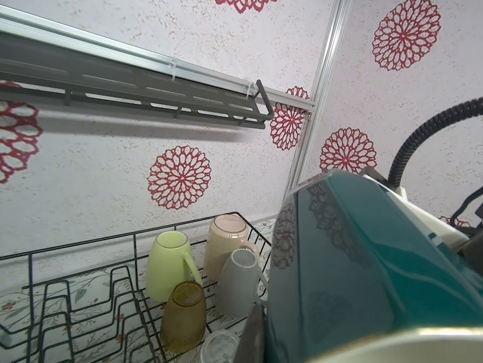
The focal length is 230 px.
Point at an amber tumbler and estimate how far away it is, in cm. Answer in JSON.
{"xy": [184, 310], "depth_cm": 34.6}
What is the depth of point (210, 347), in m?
0.307
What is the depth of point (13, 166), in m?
0.378
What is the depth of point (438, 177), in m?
0.611
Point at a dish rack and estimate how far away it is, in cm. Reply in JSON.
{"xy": [70, 334], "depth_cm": 36.9}
